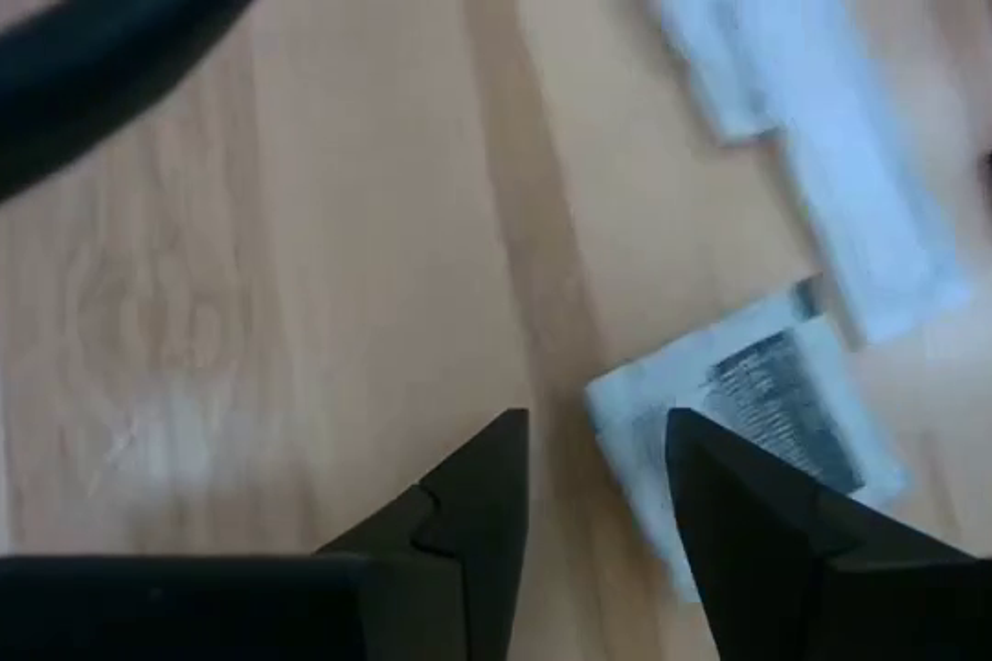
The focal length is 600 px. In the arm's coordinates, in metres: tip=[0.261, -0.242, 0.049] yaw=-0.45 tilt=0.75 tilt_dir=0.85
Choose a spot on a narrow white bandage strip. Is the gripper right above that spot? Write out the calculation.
Narrow white bandage strip: pixel (838, 166)
Where the gripper would land: (587, 449)
Error right in the picture ≈ 0.060 m
Error up in the picture ≈ 0.067 m
Picture right, in the arm's axes = (cos(yaw), sin(yaw)) = (cos(-0.45), sin(-0.45)) = (0.900, -0.435)
Picture up, in the arm's axes = (-sin(yaw), cos(yaw)) = (0.435, 0.900)
Move = error right * picture right + error up * picture up = 0.060 * (0.900, -0.435) + 0.067 * (0.435, 0.900) = (0.083, 0.034) m
New position = tip + move = (0.261, -0.242) + (0.083, 0.034) = (0.344, -0.208) m
Distance to move = sqrt(0.083^2 + 0.034^2) = 0.090 m
Lined up (within 0.02 m)? 0.090 >= 0.02, so no
